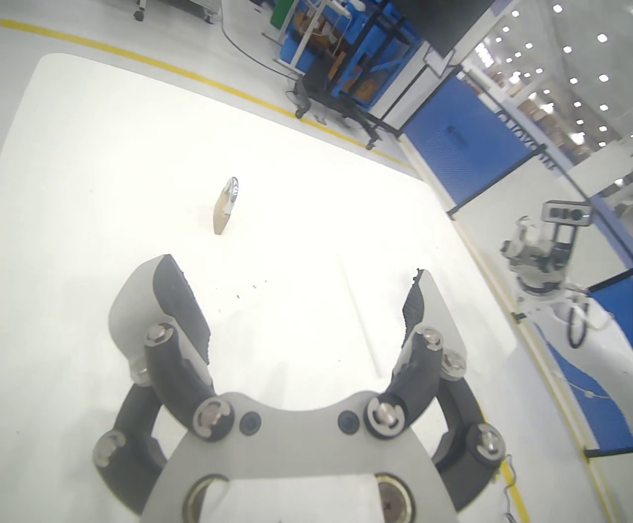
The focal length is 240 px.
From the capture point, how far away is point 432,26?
6.071 feet

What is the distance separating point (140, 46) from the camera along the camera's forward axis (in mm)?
1531

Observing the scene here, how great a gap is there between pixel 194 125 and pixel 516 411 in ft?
8.544

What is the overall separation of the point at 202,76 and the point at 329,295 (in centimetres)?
219.1

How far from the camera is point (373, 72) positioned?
269.8 centimetres

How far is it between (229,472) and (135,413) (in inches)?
1.68

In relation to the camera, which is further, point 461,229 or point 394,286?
point 461,229

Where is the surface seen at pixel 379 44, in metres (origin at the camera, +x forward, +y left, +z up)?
(2.208, -0.712, 2.133)

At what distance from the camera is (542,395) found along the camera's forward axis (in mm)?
2076

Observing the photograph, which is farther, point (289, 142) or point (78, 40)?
point (78, 40)

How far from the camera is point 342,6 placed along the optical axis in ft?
7.464

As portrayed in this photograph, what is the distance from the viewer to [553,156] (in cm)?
212.9

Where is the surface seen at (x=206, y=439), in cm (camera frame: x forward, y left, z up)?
(5.8, 2.6, -4.5)

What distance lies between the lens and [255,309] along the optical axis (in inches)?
10.67

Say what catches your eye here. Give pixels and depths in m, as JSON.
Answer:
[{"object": "padlock", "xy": [226, 205], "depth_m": 0.255}]

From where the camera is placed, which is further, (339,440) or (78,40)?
(78,40)

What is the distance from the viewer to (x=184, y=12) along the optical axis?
7.084ft

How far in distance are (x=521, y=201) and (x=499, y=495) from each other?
101.28 inches
